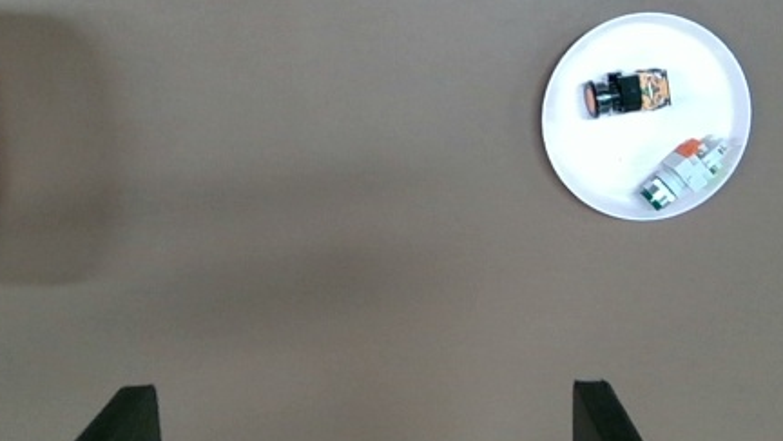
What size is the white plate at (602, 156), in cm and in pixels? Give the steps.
Actual size ≈ 18.4 cm
Edges: (600, 209), (693, 22)
Apparent size = sqrt((693 - 600)^2 + (209 - 22)^2) = 209 px
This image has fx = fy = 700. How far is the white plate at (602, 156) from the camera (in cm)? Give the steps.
Distance from the camera = focal length * actual size / apparent size = 700 * 18.4 / 209 = 61.6 cm
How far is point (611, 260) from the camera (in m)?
0.655
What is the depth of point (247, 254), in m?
0.662
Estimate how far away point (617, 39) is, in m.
0.625
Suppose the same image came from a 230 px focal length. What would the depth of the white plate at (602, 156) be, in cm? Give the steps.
Distance from the camera = focal length * actual size / apparent size = 230 * 18.4 / 209 = 20.2 cm
